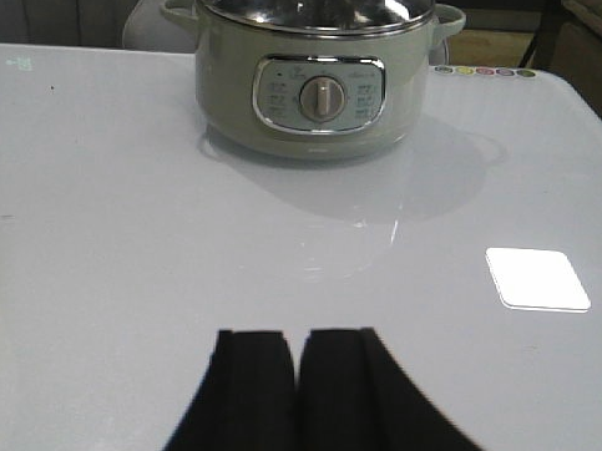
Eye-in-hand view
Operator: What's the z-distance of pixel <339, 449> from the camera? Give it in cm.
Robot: About 8.8 cm from the camera.
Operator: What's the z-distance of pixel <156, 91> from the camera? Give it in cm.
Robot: About 73.9 cm from the camera.
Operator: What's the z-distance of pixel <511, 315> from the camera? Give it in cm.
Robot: About 45.6 cm from the camera.
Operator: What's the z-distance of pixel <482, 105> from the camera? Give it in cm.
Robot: About 76.1 cm from the camera.
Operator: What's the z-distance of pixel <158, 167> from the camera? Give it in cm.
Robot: About 60.0 cm from the camera.
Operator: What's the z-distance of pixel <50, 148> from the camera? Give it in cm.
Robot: About 61.7 cm from the camera.
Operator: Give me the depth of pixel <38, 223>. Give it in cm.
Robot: I'd estimate 51.7 cm.
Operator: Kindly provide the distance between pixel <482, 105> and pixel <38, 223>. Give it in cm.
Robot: 52.9 cm
